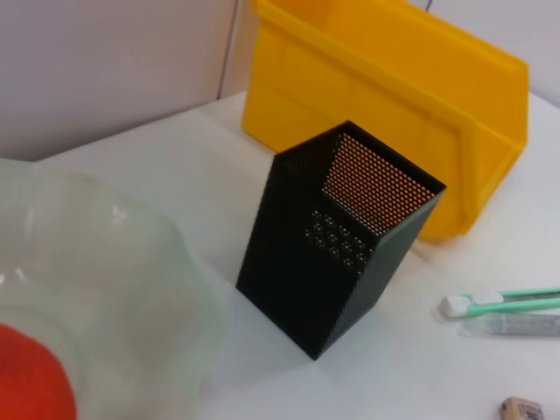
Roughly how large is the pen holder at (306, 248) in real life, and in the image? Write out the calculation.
Actual size ≈ 12.8 cm
Opposite edges: (268, 317), (381, 143)
Size in the image = √((381 − 268)² + (317 − 143)²) = 207 px
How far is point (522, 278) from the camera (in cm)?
43.0
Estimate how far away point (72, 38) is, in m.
0.353
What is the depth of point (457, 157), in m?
0.362
